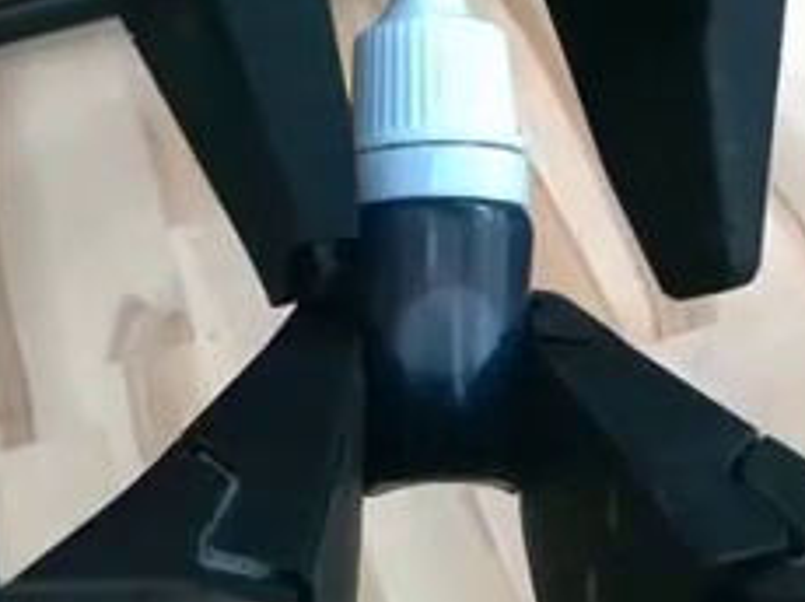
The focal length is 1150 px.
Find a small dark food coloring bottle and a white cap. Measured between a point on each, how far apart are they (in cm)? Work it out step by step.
Small dark food coloring bottle: pixel (442, 180), depth ≈ 9.6 cm
White cap: pixel (435, 99), depth ≈ 9.9 cm
Difference across the image ≈ 0.7 cm
Depth difference = 9.9 - 9.6 = 0.3 cm
Straight-line distance = √(difference across the image² + depth difference²) = √(0.7² + 0.3²) = 0.8 cm
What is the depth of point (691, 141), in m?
0.11
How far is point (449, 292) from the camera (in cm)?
9.4
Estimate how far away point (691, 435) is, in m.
0.08
